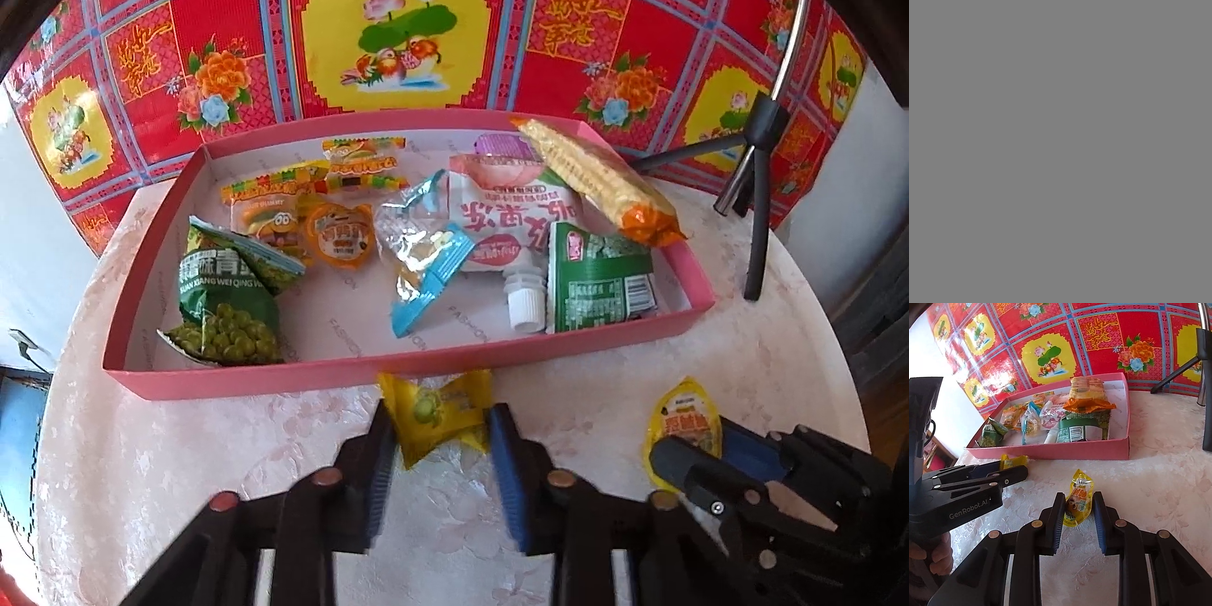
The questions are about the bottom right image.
Q: Give me the depth of the pink tray at (1056, 452).
A: 15.4 cm
Q: What is the length of the small yellow pouch at (1078, 503) at its widest or tallest, whichever is longer?
A: 4.5 cm
Q: Could you check which is nearer to the camera, the yellow candy packet at (1013, 461) or the small yellow pouch at (1078, 503)?
A: The small yellow pouch
